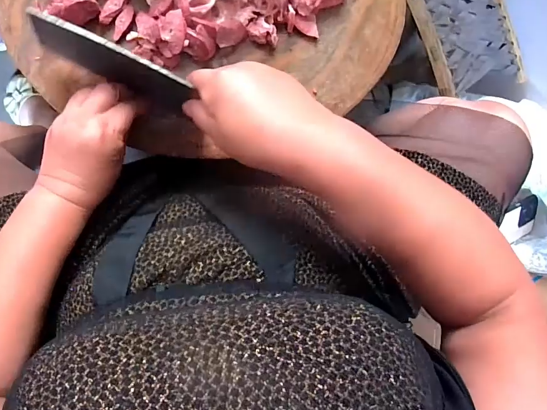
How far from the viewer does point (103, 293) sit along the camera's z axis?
265mm

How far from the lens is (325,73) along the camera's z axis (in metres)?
0.395

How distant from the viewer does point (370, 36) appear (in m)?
0.395

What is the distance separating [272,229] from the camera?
0.322m

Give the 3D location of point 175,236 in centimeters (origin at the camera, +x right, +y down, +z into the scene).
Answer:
(-7.9, 2.6, 30.4)

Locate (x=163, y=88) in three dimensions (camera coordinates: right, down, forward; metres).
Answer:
(-0.103, -0.116, 0.355)

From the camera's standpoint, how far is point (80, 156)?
0.934 feet

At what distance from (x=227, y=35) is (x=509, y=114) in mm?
340

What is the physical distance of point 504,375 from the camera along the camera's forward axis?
7.61 inches

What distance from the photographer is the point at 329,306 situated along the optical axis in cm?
21.4

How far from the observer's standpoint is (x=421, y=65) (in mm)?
777

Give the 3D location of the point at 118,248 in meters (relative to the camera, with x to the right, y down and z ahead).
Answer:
(-0.127, 0.036, 0.298)

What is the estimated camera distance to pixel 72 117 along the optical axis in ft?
0.923
